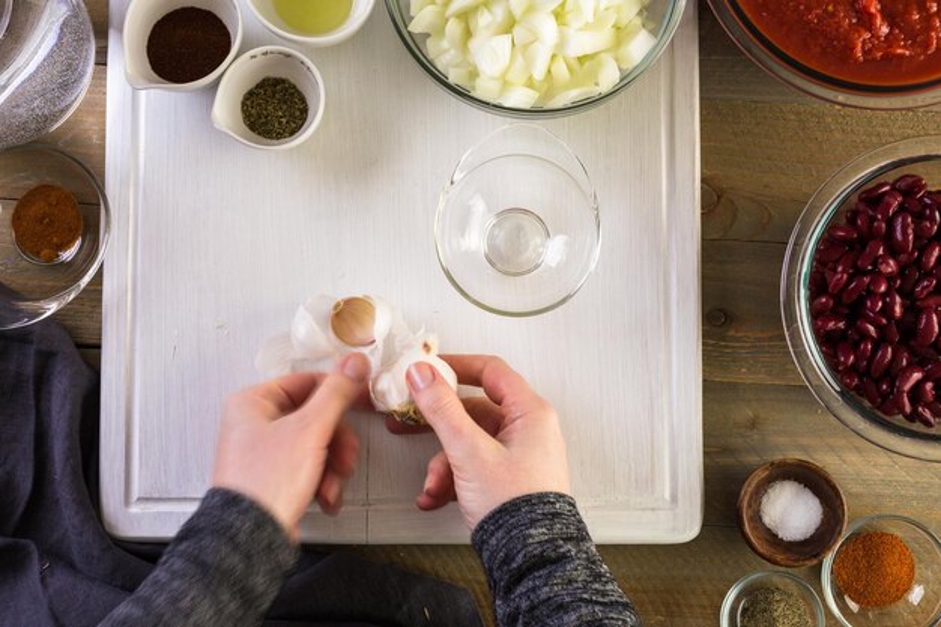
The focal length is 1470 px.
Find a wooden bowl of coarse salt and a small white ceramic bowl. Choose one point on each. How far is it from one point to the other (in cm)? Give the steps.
Wooden bowl of coarse salt: pixel (791, 513), depth ≈ 92.2 cm
Small white ceramic bowl: pixel (251, 77), depth ≈ 90.0 cm
Difference across the image ≈ 43.0 cm
Depth difference = 92.2 - 90.0 = 2.2 cm
Distance = √(difference across the image² + depth difference²) = √(43.0² + 2.2²) = 43.1 cm
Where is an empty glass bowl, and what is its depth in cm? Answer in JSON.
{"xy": [517, 223], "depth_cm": 91.2}
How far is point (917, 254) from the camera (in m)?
0.88
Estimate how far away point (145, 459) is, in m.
0.90
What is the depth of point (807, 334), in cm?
89.1
